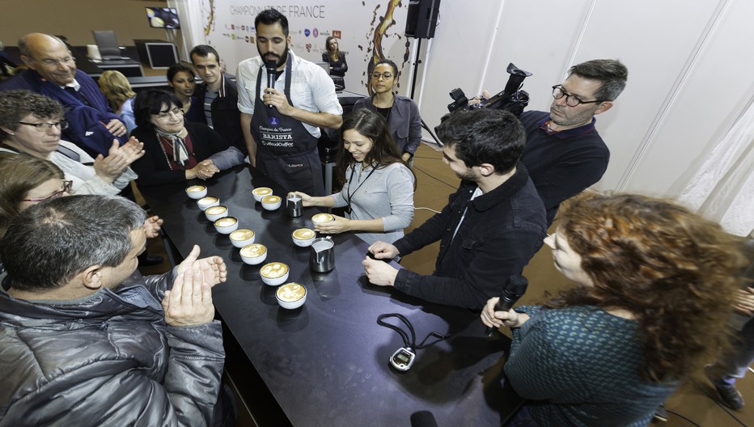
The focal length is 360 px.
Question: Tell me: pixel (120, 230) or pixel (545, 154), which is nearer the camera?
Answer: Pixel (120, 230).

Question: Which sits closer to the camera, pixel (620, 222) or the barista with microphone at (285, 107), in this frame?
Answer: The nearer one is pixel (620, 222).

Question: Camera-to-camera on shoulder at (499, 99) range? Roughly is fine.
Answer: Roughly 1.5 m.

